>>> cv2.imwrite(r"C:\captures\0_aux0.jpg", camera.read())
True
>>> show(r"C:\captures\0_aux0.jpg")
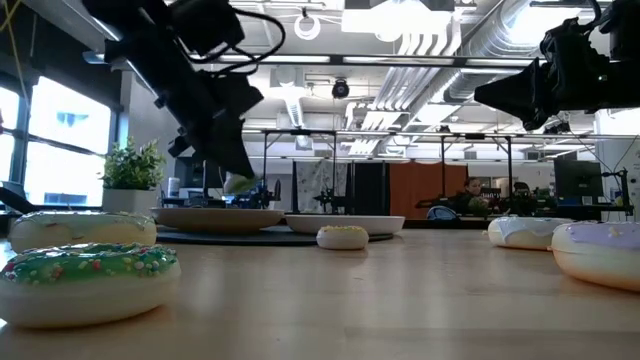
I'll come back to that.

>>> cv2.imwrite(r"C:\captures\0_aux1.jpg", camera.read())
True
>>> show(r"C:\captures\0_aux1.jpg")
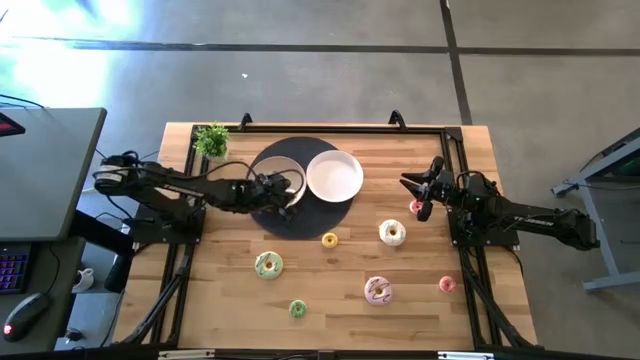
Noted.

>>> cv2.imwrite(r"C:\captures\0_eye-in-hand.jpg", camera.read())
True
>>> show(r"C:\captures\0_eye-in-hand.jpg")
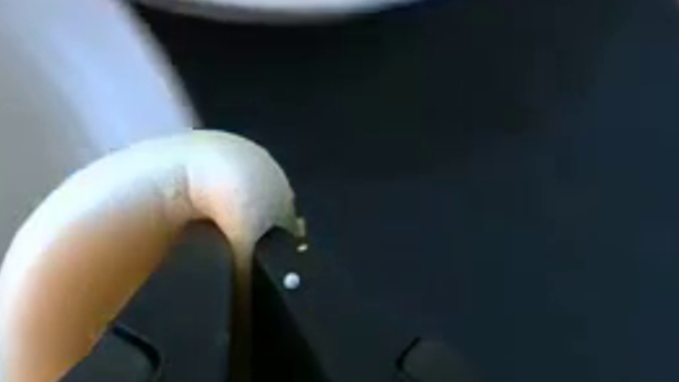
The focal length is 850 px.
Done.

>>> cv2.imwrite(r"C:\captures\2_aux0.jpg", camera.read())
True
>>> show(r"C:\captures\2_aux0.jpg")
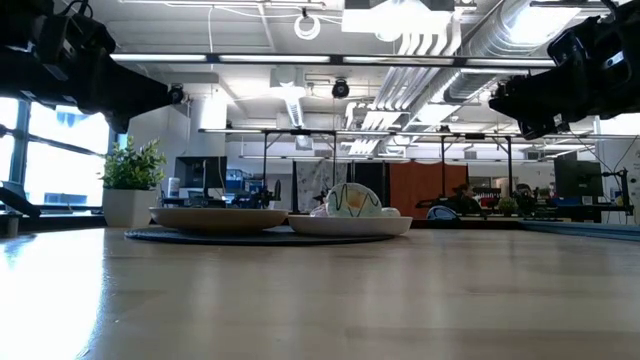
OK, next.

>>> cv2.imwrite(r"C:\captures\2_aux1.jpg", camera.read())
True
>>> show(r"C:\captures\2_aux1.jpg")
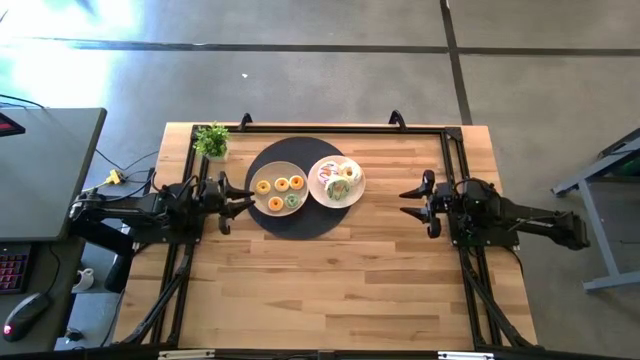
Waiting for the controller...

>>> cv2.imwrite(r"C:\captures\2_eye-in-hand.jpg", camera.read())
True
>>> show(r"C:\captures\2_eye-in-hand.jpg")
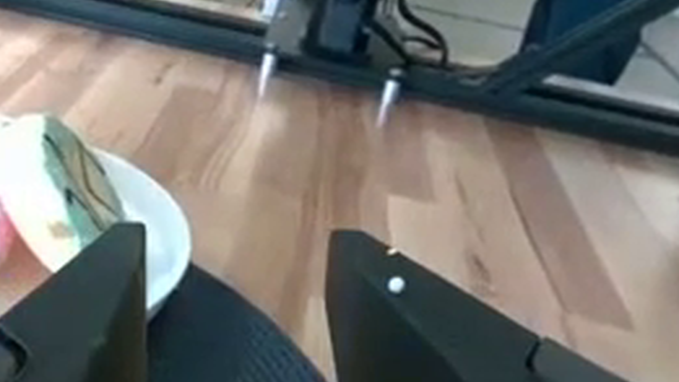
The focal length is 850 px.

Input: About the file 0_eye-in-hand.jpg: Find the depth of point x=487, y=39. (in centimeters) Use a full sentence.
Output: Point x=487, y=39 lies at roughly 23 centimetres from the camera.
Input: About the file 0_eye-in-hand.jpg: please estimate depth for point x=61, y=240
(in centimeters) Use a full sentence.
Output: The estimated depth of point x=61, y=240 from the camera is 11 centimetres.
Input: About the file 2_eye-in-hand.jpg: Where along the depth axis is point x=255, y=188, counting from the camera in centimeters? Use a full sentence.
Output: The image puts point x=255, y=188 at a depth of 53 centimetres.
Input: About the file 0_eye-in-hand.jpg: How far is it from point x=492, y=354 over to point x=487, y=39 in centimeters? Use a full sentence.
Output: Point x=487, y=39 lies at a distance from point x=492, y=354 of about 8 centimetres.
